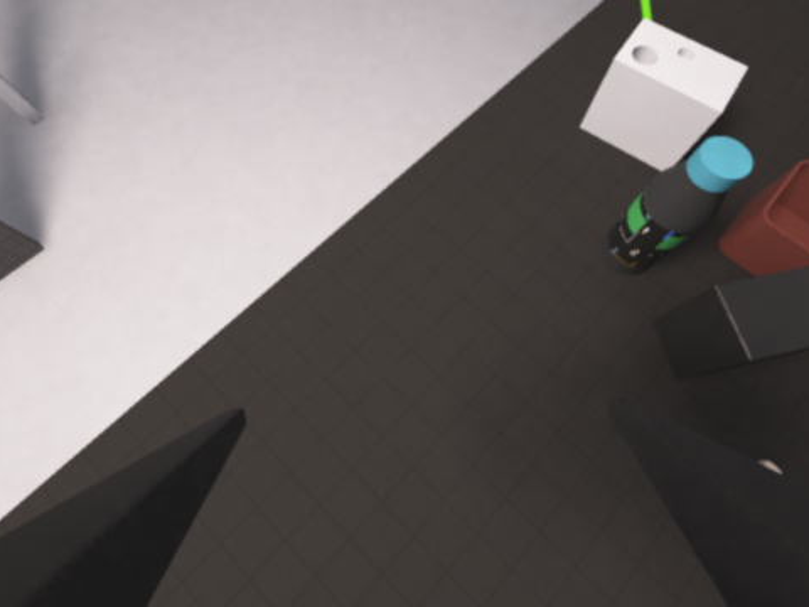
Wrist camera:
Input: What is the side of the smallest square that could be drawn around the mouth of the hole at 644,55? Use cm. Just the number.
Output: 2
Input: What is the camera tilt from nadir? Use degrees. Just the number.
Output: 19
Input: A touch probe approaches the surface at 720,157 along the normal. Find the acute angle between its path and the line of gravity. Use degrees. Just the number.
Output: 0
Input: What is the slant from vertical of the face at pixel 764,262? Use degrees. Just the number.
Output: 0
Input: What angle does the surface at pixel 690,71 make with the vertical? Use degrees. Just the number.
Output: 90
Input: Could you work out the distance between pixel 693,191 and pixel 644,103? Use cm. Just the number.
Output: 13
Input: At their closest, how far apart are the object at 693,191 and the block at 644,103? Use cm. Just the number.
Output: 7
